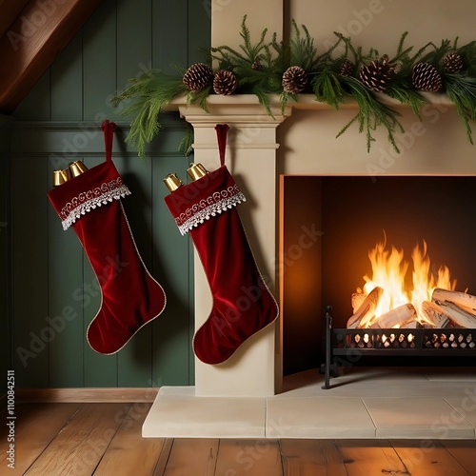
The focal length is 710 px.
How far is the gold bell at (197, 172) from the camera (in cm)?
260.7
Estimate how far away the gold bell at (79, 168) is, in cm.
269.3
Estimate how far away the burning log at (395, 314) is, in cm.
284.6
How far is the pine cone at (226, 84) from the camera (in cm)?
251.2
